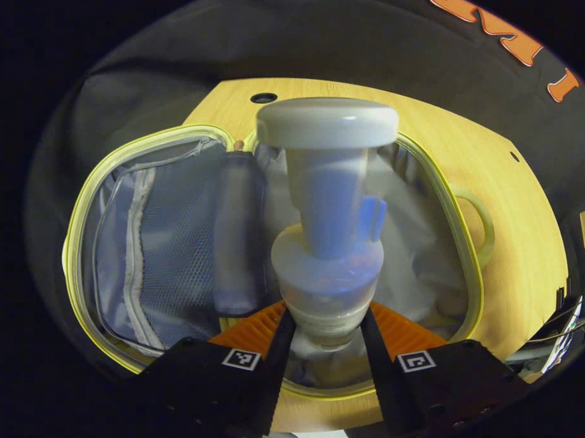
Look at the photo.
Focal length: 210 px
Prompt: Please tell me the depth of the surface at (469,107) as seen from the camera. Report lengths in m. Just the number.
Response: 0.379

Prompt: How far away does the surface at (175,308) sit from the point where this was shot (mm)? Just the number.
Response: 139

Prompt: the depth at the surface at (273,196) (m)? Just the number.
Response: 0.237

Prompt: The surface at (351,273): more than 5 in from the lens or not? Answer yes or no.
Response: No

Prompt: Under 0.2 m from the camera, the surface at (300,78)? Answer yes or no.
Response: No

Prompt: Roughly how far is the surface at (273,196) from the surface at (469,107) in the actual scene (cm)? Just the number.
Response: 72.2

